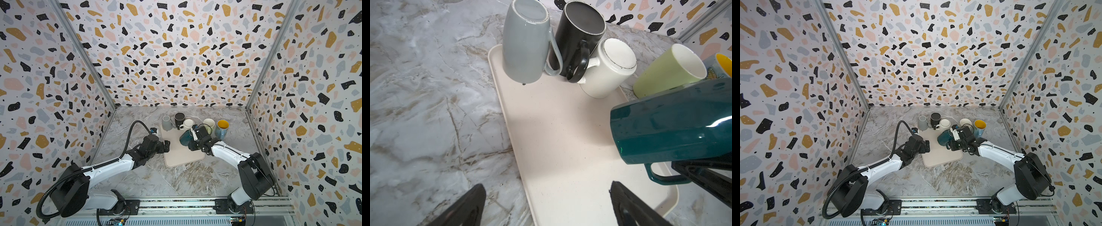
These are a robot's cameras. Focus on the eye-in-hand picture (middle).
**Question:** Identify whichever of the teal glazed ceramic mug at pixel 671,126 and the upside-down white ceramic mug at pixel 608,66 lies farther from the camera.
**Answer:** That's the upside-down white ceramic mug.

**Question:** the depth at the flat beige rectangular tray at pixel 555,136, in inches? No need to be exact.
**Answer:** The depth is 9in.

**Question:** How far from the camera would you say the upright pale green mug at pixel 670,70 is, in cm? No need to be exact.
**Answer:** 24cm or so.

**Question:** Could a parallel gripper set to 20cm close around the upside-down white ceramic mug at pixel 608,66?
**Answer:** Yes.

